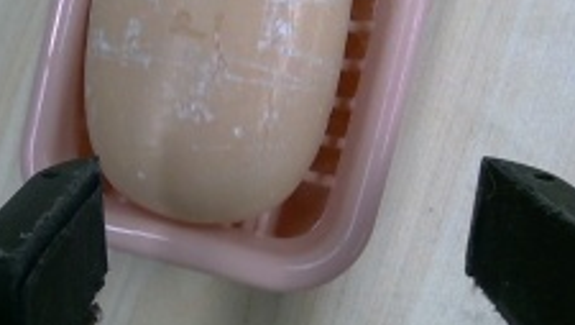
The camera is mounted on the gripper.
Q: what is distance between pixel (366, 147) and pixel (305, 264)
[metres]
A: 0.030 metres
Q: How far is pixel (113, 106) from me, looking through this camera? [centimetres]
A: 11.6 centimetres
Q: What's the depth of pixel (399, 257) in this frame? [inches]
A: 6.2 inches
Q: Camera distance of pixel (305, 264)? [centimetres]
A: 12.6 centimetres
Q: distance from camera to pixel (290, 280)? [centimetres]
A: 12.7 centimetres
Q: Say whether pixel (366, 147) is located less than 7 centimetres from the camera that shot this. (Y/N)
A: N
